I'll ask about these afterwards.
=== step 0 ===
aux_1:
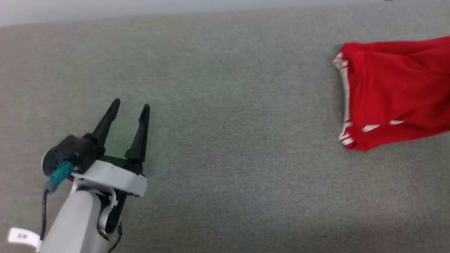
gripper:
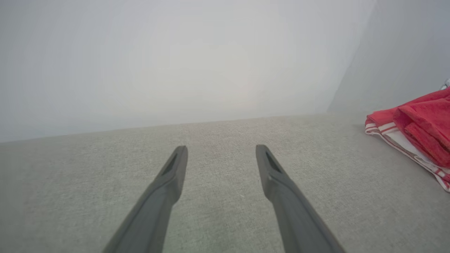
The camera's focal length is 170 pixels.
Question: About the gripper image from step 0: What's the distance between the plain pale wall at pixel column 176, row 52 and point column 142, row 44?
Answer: 2.8 inches.

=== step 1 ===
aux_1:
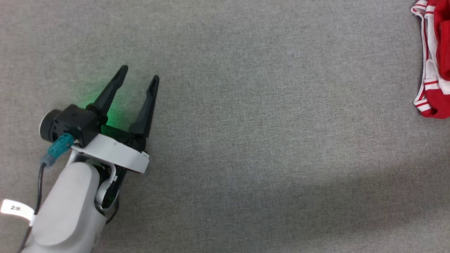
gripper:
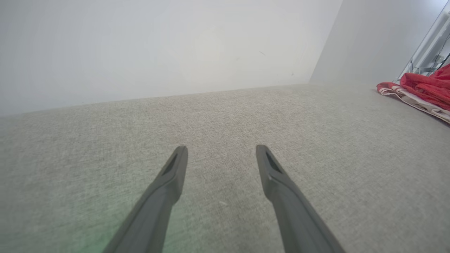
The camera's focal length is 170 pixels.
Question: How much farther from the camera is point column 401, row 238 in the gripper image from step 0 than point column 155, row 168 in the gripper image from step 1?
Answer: 1.1 inches.

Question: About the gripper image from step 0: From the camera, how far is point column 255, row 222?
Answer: 5.9 inches.

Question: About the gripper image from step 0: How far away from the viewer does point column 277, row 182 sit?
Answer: 2.7 inches.

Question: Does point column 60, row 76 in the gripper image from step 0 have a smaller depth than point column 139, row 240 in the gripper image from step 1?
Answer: No.

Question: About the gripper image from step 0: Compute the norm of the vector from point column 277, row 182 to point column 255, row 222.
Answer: 4.1 inches.

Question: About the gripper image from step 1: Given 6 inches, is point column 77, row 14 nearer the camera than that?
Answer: No.

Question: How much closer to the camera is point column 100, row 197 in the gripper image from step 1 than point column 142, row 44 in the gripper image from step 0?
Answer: 10.8 inches.

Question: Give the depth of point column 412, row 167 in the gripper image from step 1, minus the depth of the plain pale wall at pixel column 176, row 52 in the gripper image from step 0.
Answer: -10.7 inches.

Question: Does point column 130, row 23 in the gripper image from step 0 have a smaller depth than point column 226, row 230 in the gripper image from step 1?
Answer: No.

